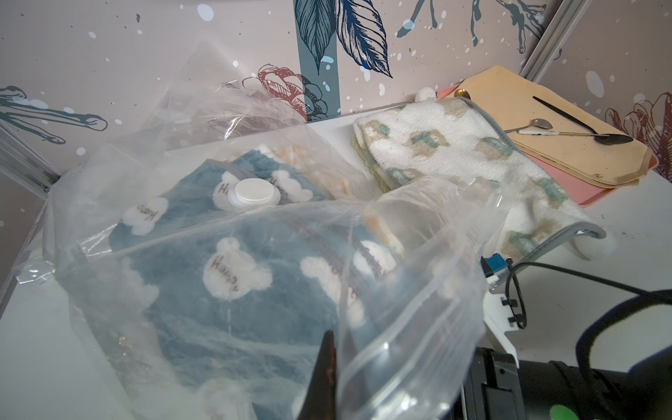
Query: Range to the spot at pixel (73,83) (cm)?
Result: 40.3 centimeters.
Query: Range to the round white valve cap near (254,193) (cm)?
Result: 29.9 centimeters.
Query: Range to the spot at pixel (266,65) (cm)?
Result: 48.4 centimeters.
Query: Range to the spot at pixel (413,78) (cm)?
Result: 61.3 centimeters.
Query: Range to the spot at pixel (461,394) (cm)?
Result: 15.9 centimeters.
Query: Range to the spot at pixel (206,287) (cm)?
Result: 23.9 centimeters.
